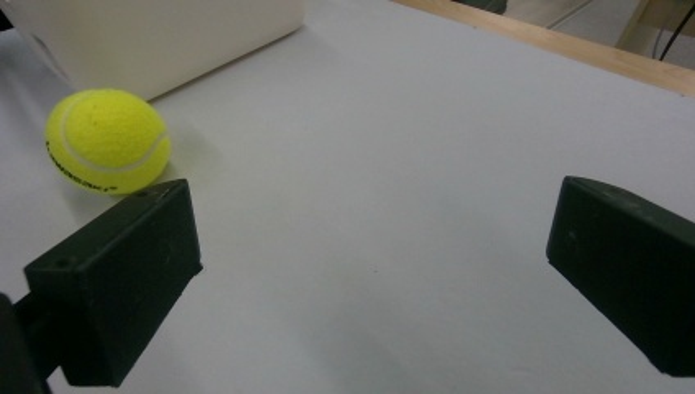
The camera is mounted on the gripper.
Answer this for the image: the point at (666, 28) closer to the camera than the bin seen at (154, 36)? No
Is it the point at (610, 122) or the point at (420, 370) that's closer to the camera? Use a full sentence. The nearer to the camera, of the point at (610, 122) and the point at (420, 370), is the point at (420, 370).
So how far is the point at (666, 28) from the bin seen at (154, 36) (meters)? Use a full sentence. Taking depth into account, the point at (666, 28) and the bin seen at (154, 36) are 1.596 metres apart.
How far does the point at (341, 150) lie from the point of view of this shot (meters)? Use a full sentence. The point at (341, 150) has a depth from the camera of 0.266 metres.
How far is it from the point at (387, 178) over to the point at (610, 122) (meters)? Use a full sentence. The direct distance between the point at (387, 178) and the point at (610, 122) works out to 0.188 metres.
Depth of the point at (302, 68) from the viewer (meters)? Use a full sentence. The distance from the camera to the point at (302, 68) is 0.347 metres.
